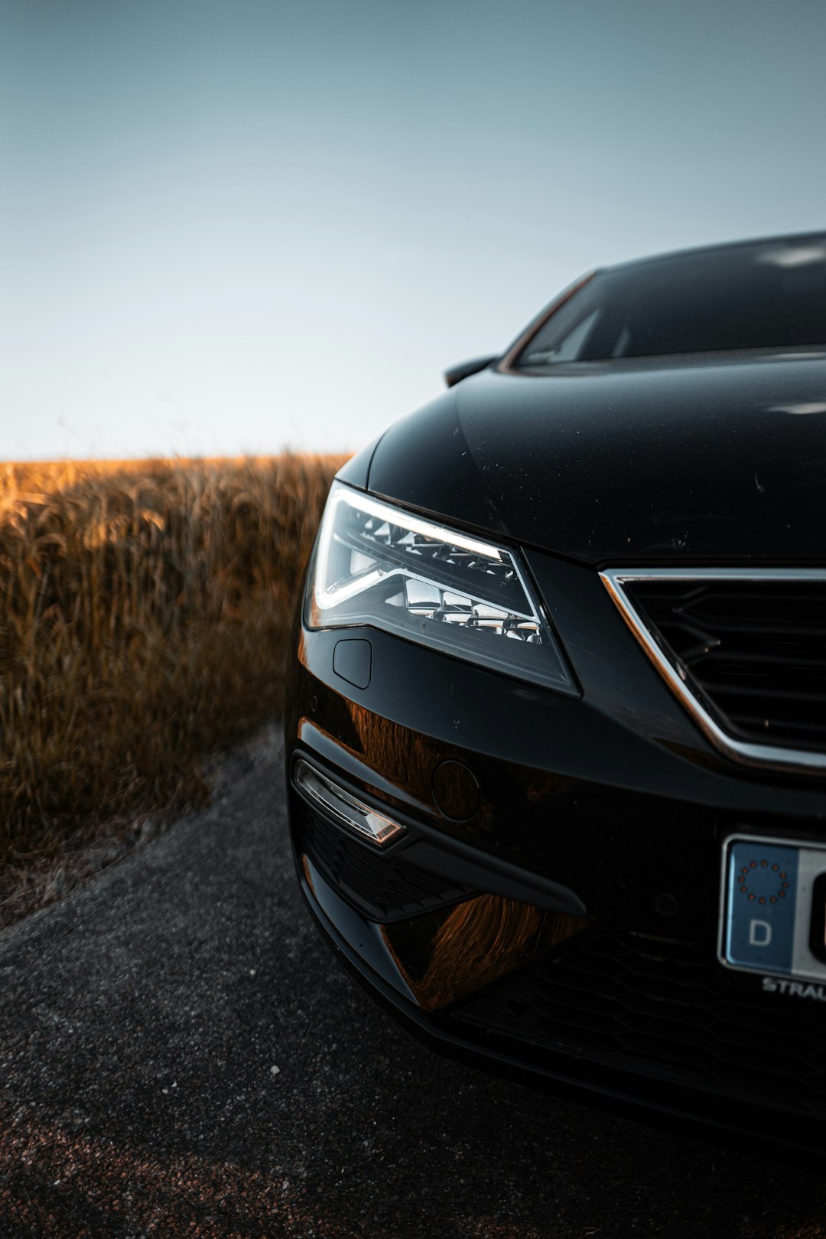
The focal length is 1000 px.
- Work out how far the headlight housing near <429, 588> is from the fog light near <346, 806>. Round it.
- I'd say 27 cm.
